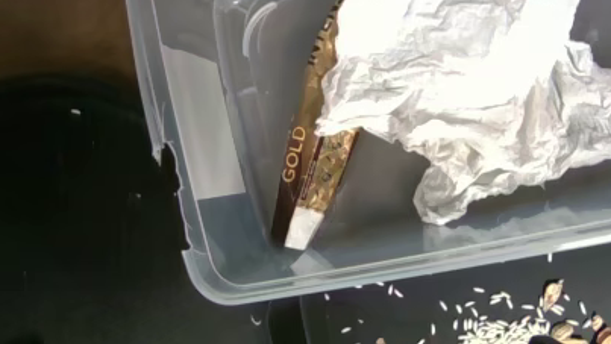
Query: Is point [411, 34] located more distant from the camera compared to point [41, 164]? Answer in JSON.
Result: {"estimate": false}
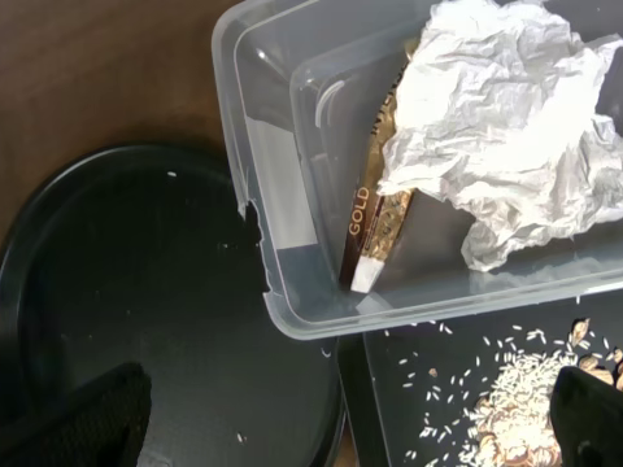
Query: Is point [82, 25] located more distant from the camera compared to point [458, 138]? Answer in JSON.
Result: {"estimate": true}
